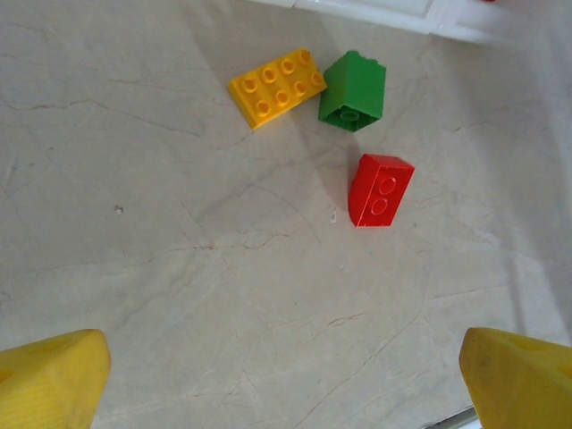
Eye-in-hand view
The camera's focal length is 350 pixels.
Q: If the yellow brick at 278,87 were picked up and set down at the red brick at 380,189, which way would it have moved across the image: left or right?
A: right
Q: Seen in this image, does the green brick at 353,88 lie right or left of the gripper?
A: right
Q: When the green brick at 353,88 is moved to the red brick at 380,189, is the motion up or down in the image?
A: down
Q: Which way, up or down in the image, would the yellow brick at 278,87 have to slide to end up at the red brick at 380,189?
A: down
